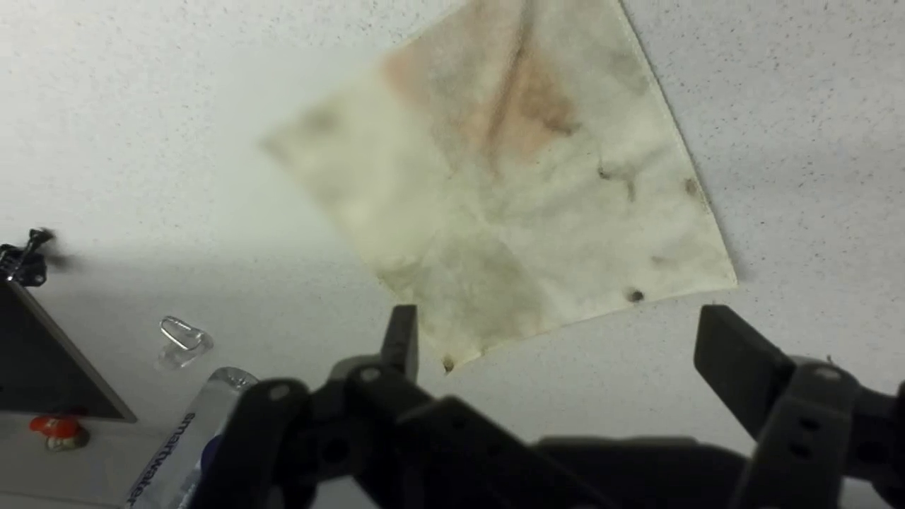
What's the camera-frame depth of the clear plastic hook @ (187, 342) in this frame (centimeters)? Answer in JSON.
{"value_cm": 62.1}
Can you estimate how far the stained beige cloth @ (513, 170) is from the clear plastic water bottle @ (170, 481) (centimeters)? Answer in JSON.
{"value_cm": 46.0}
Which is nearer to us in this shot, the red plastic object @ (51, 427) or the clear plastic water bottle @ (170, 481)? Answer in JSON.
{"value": "clear plastic water bottle"}
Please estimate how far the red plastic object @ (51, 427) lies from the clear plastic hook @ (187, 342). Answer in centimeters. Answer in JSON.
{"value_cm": 41.0}
